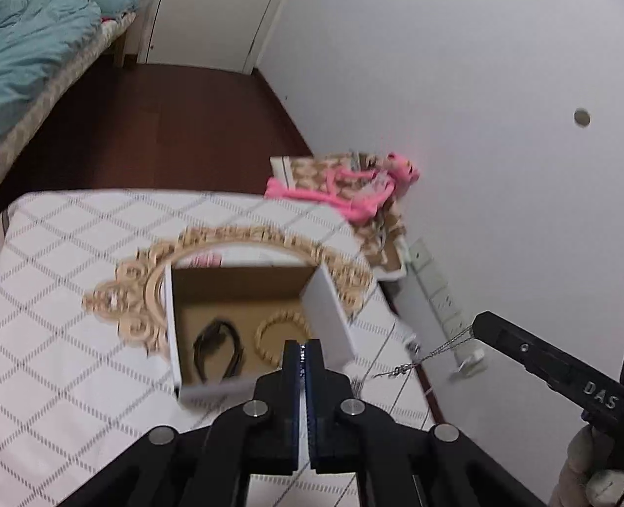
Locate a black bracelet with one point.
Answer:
[218,348]

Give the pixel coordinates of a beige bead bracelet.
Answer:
(280, 326)

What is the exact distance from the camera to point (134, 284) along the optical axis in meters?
0.311

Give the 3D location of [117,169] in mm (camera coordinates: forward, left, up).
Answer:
(989, 768, 347)

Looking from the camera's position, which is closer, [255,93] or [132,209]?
[132,209]

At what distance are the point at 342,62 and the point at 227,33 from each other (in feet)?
4.077

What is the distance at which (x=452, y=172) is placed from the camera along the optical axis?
790mm

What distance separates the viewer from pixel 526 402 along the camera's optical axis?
0.563m

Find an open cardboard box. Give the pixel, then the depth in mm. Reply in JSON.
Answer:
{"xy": [326, 313], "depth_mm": 343}

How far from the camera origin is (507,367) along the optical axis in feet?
2.064

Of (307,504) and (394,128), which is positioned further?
(394,128)

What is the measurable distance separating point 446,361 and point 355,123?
3.118ft

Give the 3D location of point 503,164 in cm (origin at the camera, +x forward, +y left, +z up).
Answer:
(64.3, -49.8, 23.4)

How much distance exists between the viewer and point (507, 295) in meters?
0.649

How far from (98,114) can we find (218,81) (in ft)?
3.244

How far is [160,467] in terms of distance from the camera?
0.168 feet

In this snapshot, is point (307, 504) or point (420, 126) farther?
point (420, 126)

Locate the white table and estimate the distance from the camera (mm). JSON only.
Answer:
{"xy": [51, 377], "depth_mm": 198}

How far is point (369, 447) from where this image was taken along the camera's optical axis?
2.42 inches

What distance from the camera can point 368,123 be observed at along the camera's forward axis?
3.576 feet

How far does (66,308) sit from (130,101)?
1.595 metres
